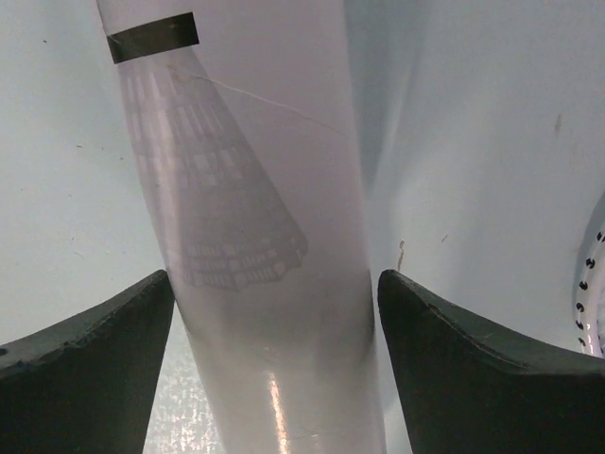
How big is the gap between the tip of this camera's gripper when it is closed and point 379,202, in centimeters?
5.5

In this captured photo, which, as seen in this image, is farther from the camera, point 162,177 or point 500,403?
point 162,177

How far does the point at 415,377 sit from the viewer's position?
0.108 metres

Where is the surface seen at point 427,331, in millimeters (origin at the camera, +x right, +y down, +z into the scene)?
(30, 25, 100)

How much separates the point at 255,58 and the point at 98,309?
0.072m

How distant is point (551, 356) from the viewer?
72 mm

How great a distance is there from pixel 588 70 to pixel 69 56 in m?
0.190

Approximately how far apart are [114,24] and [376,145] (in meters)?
0.102

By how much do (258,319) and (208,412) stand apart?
0.391 feet

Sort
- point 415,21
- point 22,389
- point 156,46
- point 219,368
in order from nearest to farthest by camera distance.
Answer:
point 22,389 < point 156,46 < point 219,368 < point 415,21

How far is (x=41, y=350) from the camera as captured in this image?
7.3 centimetres

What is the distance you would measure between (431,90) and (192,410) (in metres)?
0.182

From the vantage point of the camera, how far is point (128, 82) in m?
0.092

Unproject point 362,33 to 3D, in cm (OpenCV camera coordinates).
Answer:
(2.1, -6.8, 14.5)

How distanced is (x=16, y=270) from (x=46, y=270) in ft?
0.042

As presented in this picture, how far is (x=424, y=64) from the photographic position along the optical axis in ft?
0.496

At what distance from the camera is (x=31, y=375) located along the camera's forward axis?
0.199ft

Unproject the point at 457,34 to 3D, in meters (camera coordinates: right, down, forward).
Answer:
(0.055, -0.069, 0.149)

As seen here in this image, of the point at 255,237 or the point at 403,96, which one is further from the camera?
the point at 403,96

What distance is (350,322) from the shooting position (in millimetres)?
122

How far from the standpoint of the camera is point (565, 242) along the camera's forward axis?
0.607ft

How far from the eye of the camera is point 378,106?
6.10 inches

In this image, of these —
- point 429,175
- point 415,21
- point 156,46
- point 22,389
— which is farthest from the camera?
point 429,175

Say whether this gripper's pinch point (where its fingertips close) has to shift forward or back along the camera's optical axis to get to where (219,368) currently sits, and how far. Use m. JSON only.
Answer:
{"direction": "back", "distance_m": 0.025}

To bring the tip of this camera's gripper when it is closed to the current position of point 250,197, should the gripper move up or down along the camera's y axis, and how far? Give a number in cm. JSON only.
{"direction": "up", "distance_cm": 2.5}

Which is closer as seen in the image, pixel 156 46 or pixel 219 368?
pixel 156 46

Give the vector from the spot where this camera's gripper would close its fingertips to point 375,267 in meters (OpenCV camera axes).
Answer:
(0.042, -0.001, 0.032)
